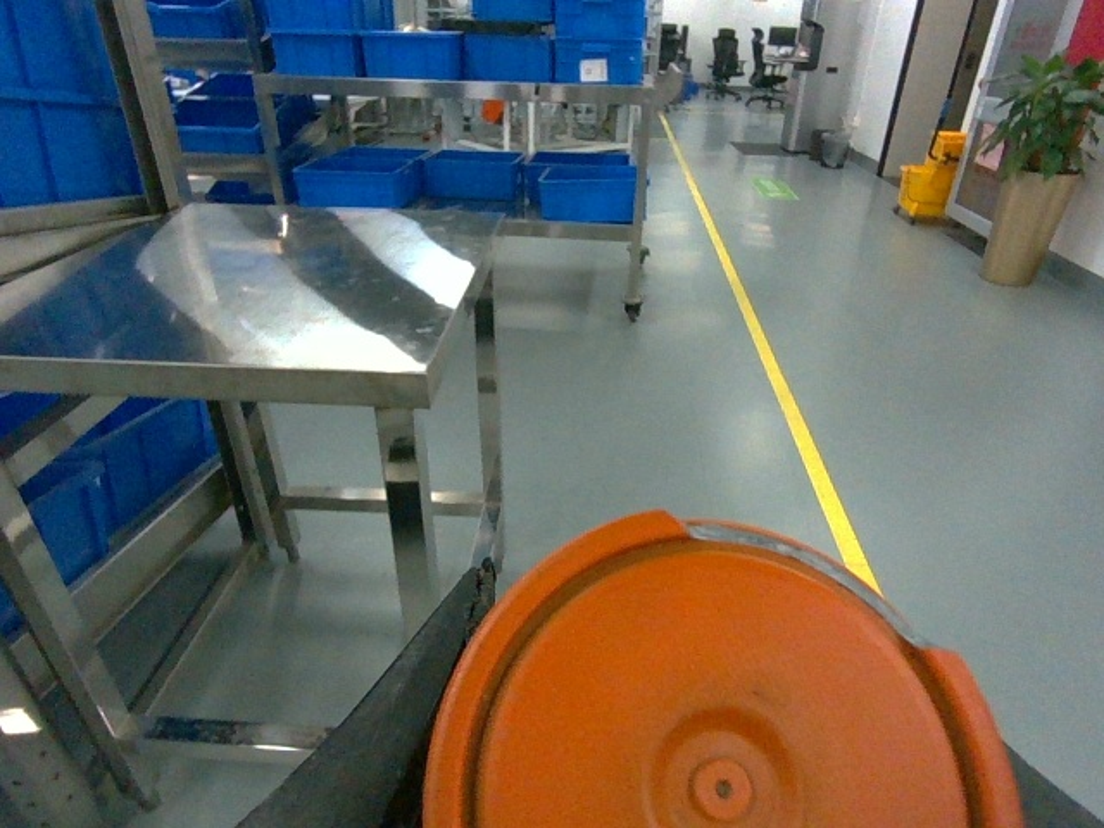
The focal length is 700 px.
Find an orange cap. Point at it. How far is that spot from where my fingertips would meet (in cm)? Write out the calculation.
Where the fingertips would meet: pixel (626, 586), depth ≈ 10.1 cm
Orange cap: pixel (690, 664), depth ≈ 6.7 cm
Forward = object depth − fingertip depth = 6.7 − 10.1 = -3.4 cm
Right of the fingertips ≈ 0.3 cm
Down from the fingertips ≈ 0.0 cm
Total distance = √(forward² + right² + down²) = √((-3.4)² + 0.3² + 0.0²) = 3.4 cm
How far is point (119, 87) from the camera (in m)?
1.051
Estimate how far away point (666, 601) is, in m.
0.069
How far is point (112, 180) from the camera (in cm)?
111.3
